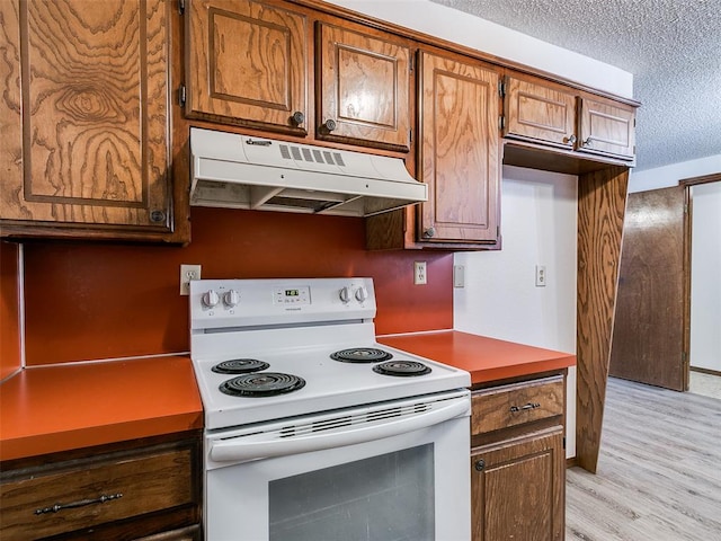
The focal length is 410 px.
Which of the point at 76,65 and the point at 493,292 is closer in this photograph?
the point at 76,65

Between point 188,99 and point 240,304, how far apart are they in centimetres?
71

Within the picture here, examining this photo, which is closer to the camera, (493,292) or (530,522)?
(530,522)

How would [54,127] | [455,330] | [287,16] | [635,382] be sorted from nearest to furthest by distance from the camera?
[54,127], [287,16], [455,330], [635,382]

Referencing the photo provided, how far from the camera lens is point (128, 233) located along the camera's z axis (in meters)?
1.24

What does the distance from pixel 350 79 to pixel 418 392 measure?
1.13 m

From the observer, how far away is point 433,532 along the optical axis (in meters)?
1.25

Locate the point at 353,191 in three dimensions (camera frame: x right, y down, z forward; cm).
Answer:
(-2, -25, 130)

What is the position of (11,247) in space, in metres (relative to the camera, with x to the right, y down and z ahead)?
(-1.09, -0.07, 1.30)

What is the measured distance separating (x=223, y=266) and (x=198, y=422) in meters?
0.77

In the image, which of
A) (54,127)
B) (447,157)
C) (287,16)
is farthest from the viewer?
(447,157)

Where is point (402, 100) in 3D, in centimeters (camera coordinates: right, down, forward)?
(17, -67, 163)

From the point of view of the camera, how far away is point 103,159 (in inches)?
47.3

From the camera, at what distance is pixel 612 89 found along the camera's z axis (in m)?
2.47

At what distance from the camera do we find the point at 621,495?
2.24 meters

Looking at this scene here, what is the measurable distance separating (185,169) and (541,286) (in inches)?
79.3

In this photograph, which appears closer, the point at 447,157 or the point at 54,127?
the point at 54,127

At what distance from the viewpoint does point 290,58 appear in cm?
143

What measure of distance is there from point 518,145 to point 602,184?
862 millimetres

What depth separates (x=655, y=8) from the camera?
1893 millimetres

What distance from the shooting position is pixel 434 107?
1.68 metres

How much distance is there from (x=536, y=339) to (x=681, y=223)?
9.45ft

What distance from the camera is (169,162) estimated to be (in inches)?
50.4
